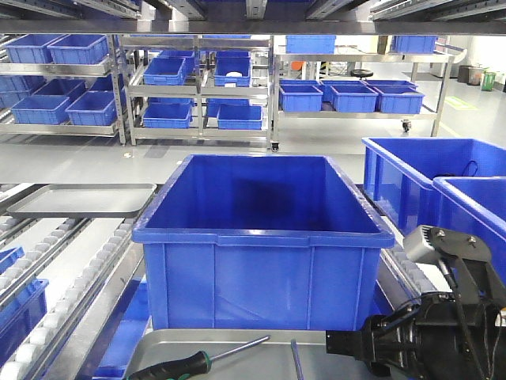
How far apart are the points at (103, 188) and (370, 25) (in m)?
0.912
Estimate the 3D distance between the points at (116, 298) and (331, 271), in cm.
34.9
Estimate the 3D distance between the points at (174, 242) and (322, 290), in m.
0.220
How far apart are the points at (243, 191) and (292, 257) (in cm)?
45.4
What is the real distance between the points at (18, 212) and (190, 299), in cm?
69.6
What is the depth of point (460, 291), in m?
0.293
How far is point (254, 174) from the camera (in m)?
0.968
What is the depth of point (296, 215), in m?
0.987
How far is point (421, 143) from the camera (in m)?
1.193
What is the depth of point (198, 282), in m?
0.550
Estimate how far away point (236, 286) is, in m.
0.555
